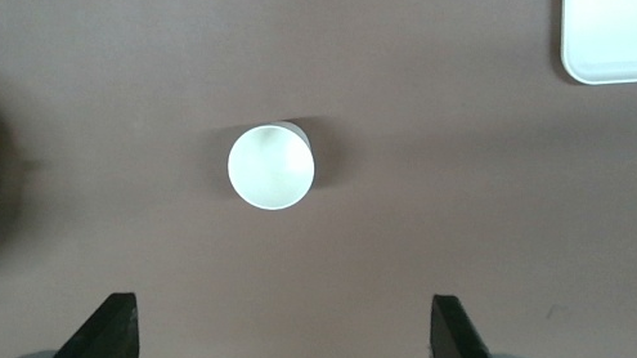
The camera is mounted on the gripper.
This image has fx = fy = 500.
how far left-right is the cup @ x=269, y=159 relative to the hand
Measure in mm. left 35
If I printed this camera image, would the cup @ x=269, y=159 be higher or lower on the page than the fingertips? Higher.
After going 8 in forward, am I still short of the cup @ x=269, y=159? Yes.
